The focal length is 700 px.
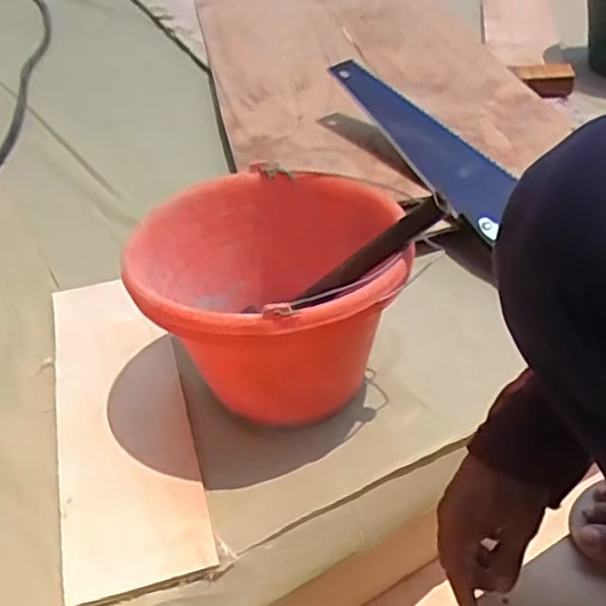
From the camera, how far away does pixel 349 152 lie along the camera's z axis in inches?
40.70

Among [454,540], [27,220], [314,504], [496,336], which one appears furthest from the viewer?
[27,220]

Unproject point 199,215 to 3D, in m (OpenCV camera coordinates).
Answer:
(-0.096, -0.082, 0.692)

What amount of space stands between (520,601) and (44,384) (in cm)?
53.4

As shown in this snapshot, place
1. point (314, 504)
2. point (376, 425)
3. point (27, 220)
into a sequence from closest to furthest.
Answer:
point (314, 504) → point (376, 425) → point (27, 220)

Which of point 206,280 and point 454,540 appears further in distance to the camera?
point 206,280

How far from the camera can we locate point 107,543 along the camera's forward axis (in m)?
0.582

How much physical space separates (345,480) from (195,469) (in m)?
0.139

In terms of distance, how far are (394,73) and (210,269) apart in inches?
24.33

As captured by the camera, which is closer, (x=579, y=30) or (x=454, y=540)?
(x=454, y=540)

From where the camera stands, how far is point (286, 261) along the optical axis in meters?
0.739

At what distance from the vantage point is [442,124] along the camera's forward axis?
3.492 feet

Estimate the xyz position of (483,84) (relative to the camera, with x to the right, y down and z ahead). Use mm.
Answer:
(302, -360, 1174)

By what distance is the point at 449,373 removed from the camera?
2.318 ft

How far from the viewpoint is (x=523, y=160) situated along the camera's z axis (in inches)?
38.31

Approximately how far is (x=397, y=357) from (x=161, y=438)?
0.828 ft

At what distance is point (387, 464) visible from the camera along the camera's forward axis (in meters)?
0.633

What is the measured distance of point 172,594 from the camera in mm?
552

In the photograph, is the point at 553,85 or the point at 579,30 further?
the point at 579,30

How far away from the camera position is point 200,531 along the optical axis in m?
0.585

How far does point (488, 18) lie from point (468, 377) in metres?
1.119

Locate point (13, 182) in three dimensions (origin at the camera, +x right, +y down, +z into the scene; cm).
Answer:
(-40.0, -16.3, 105.2)

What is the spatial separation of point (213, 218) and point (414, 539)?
0.436m
